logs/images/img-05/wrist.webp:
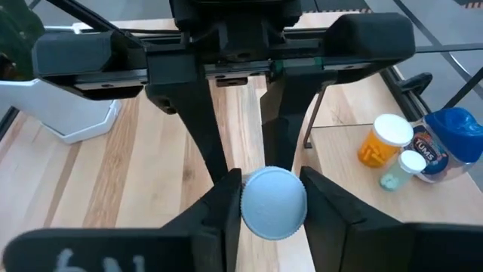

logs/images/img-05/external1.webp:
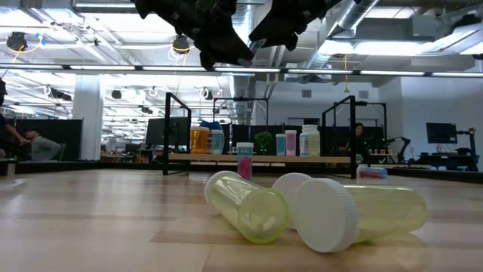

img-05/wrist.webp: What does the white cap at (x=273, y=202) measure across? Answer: Somewhere near 2.4 centimeters.
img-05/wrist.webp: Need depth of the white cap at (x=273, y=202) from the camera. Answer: Around 9.0 centimeters.
